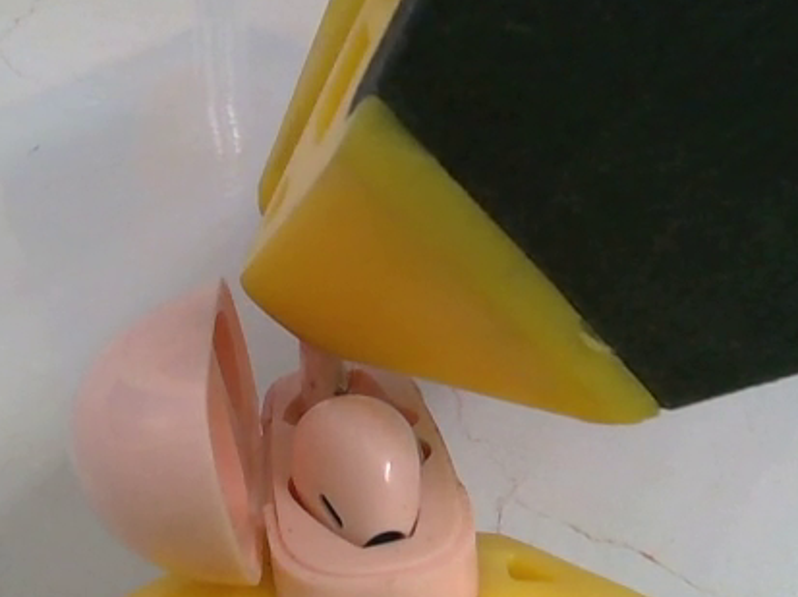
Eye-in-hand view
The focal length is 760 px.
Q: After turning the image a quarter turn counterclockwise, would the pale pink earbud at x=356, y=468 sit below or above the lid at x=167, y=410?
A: above
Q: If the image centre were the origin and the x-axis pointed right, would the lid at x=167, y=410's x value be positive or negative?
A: negative
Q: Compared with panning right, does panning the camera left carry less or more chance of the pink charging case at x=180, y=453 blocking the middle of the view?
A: more
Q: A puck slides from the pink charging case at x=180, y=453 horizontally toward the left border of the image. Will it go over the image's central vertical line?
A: no
